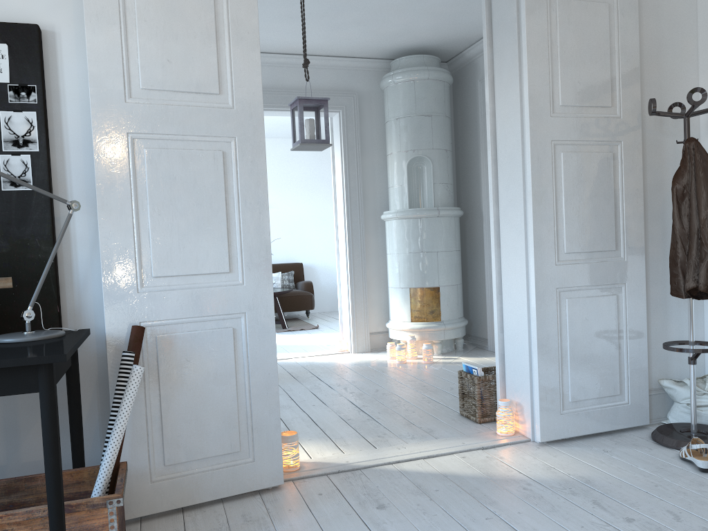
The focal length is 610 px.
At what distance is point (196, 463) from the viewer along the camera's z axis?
2.45m

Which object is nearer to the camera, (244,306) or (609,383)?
(244,306)

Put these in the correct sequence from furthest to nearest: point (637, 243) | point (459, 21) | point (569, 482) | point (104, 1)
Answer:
point (459, 21)
point (637, 243)
point (569, 482)
point (104, 1)

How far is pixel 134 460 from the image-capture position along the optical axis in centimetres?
234

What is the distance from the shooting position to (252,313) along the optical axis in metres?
2.54

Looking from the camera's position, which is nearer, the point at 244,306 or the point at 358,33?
the point at 244,306

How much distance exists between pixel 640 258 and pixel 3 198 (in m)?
2.92

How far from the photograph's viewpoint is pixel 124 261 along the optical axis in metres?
2.31

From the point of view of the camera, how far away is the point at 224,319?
2.49m

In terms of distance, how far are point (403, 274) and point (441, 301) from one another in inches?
16.6

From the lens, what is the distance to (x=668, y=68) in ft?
10.8

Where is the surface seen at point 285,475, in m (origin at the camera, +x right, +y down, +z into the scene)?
(-0.31, 0.89, 2.75)

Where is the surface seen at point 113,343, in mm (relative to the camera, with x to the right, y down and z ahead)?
(-903, 252, 2298)

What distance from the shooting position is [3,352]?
1.78 m

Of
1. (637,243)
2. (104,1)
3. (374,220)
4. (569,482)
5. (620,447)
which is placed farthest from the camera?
(374,220)

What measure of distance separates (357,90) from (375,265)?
5.59 feet

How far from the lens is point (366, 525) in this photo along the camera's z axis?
88.7 inches

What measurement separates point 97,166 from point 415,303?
3687mm

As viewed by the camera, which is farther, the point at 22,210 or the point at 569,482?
the point at 569,482

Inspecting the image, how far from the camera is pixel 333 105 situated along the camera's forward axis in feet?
19.0

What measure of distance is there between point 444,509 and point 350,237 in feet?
12.4

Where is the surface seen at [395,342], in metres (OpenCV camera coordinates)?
(0.40, 0.64, 5.97)

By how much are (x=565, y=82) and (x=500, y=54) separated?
0.38 metres
